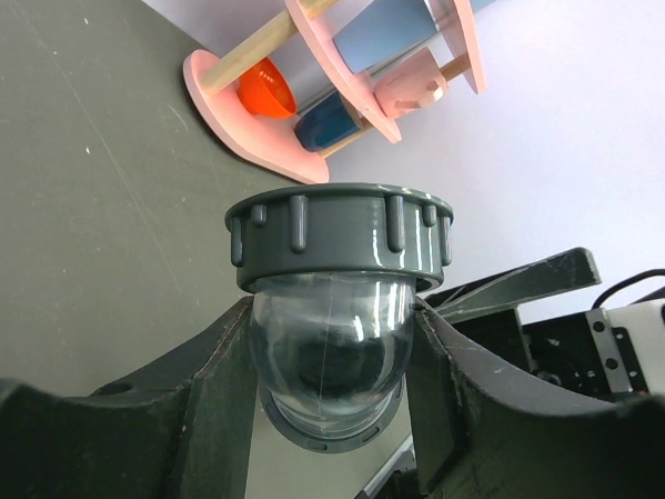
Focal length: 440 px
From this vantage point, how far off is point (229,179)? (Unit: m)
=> Approximately 0.59 m
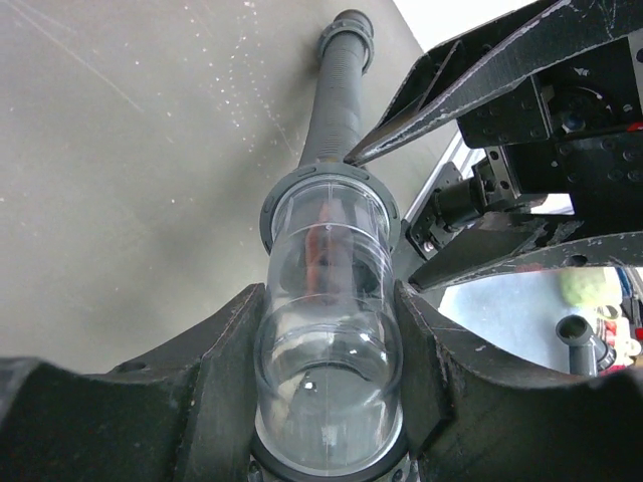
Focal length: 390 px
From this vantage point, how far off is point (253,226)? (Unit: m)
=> Approximately 0.37 m
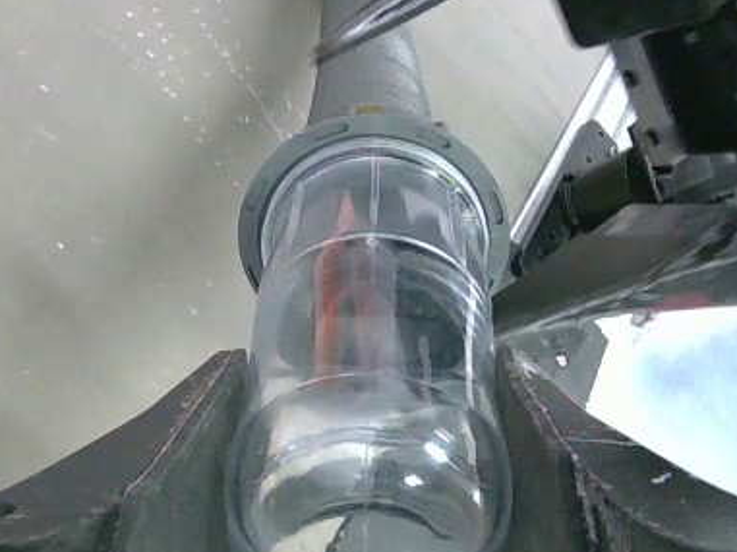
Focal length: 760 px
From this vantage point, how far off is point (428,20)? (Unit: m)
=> Approximately 0.56 m
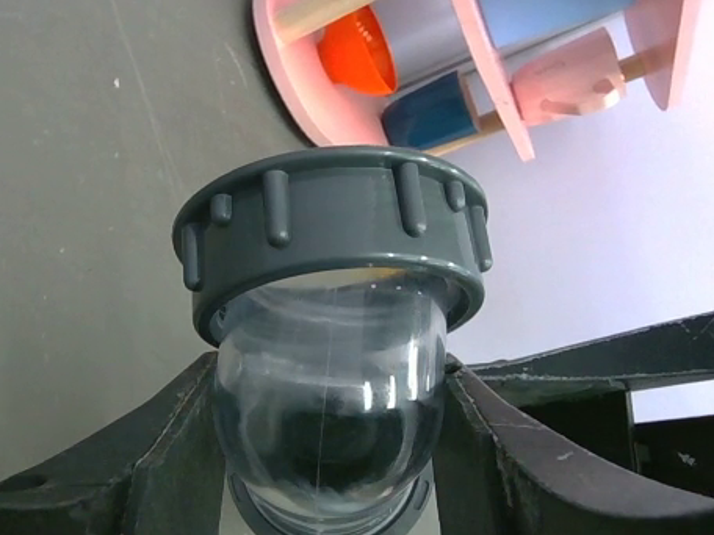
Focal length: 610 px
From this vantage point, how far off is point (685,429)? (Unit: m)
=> Approximately 0.23 m
